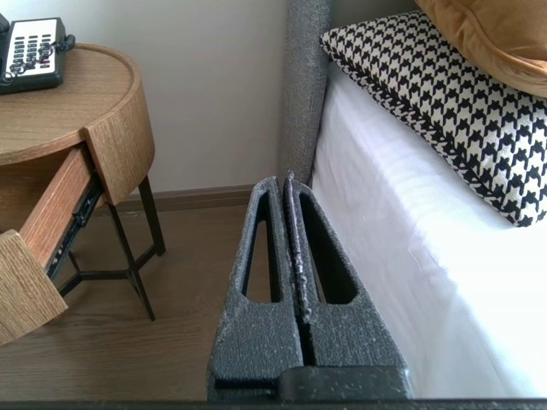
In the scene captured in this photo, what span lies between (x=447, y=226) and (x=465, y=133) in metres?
0.106

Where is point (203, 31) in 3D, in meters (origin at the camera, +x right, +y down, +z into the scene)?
(-0.168, -0.416, 0.876)

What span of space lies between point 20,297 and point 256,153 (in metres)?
0.862

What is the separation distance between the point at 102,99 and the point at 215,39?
408 mm

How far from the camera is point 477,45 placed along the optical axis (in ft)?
1.237

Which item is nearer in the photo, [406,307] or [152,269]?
[406,307]

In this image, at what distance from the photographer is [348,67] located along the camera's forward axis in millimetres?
577

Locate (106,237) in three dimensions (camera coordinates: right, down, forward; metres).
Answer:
(-0.525, 0.103, 1.133)

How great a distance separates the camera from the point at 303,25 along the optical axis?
2.196ft

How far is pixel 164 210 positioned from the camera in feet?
3.998

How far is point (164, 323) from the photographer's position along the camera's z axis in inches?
37.22

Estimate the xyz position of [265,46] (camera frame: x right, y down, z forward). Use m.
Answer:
(-0.021, -0.399, 0.934)

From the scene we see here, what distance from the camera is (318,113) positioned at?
2.454ft

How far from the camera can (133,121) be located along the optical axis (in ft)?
1.988

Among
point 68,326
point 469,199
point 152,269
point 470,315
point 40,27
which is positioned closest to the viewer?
point 470,315

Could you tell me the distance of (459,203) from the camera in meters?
0.425

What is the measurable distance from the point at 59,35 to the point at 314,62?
478mm

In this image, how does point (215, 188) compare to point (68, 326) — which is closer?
point (68, 326)

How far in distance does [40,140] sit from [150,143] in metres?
0.216

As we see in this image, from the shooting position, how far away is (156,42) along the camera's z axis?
874 millimetres

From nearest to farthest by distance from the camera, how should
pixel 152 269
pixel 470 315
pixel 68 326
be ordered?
pixel 470 315 < pixel 68 326 < pixel 152 269

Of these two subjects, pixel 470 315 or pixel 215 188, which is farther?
pixel 215 188

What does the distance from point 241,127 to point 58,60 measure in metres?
0.558
